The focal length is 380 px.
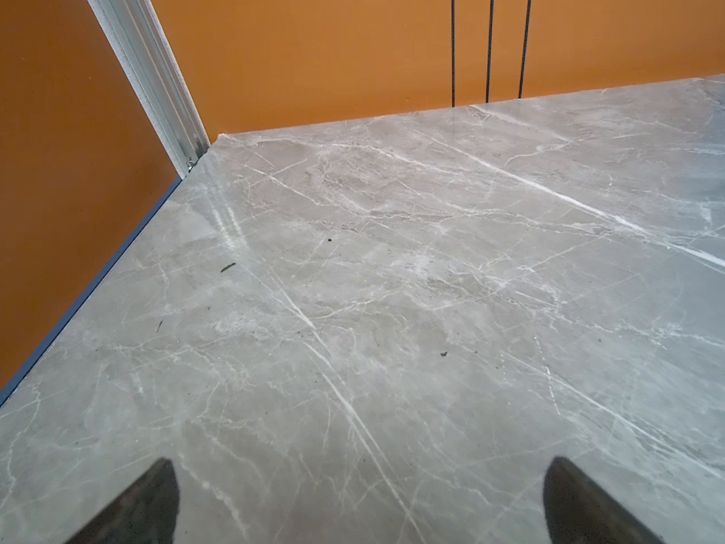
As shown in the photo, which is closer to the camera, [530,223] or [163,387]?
[163,387]

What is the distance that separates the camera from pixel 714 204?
0.25 metres

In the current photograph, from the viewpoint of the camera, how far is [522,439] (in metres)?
0.17

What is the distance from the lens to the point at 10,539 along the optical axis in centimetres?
17.7

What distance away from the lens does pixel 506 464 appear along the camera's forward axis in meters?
0.16

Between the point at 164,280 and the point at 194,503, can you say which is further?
the point at 164,280

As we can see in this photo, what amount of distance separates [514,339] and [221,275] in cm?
20.5

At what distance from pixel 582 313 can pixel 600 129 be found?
20.6 centimetres

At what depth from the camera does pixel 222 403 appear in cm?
20.7

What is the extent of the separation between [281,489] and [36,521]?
0.12 meters

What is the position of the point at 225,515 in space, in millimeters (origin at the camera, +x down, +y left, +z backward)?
(99, 60, -168)

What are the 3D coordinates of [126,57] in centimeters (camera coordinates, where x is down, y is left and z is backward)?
(-22.0, 25.9, -41.2)

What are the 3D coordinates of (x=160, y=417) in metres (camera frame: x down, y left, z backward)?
(0.074, 0.110, -0.208)

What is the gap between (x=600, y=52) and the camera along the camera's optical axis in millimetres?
389

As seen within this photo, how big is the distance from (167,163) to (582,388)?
1.617 ft

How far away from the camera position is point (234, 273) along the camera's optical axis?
282 millimetres

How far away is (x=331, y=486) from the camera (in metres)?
0.17

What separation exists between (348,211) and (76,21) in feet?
1.05

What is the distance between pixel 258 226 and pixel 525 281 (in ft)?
0.69

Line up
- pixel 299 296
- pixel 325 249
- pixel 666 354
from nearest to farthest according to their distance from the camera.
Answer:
pixel 666 354 < pixel 299 296 < pixel 325 249

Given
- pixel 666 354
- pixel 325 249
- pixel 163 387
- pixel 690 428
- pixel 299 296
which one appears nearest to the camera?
pixel 690 428

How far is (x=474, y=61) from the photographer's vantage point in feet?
1.34
